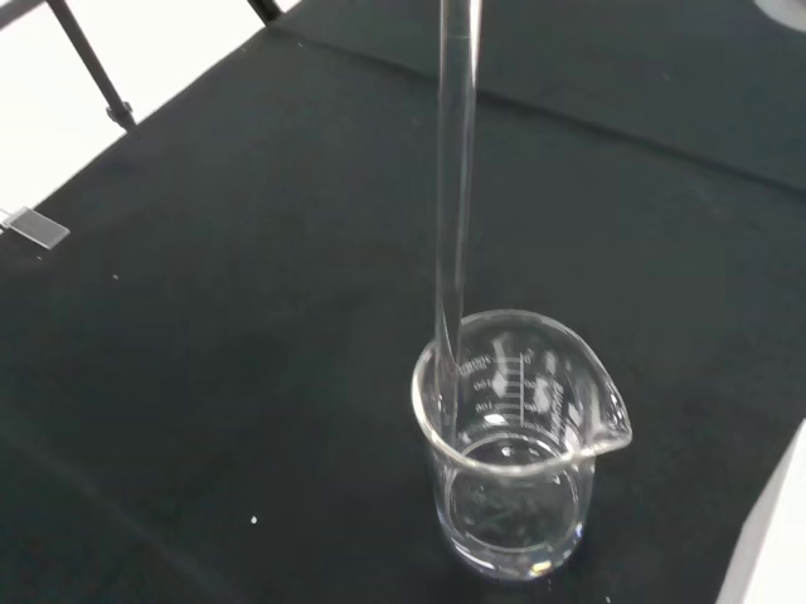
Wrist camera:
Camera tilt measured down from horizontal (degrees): 50
